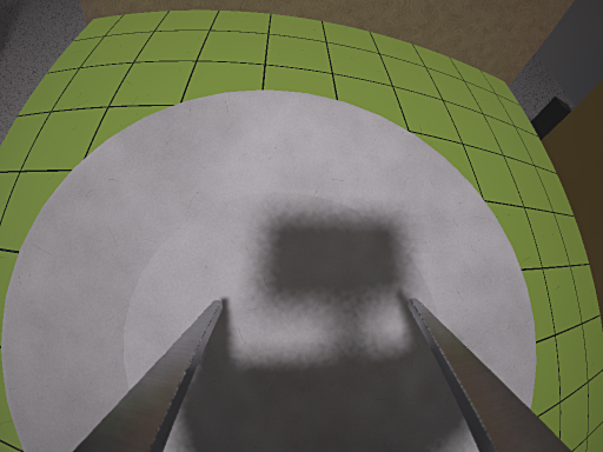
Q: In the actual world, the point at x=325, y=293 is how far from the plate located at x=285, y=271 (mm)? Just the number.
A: 20
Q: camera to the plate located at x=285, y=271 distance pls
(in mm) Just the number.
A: 128
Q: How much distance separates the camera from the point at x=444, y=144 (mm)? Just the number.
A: 196
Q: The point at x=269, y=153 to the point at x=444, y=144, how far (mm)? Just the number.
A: 135
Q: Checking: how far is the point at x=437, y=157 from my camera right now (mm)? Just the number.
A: 152
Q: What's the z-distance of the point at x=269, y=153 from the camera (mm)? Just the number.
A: 146
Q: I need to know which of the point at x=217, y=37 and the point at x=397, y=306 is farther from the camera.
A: point at x=217, y=37
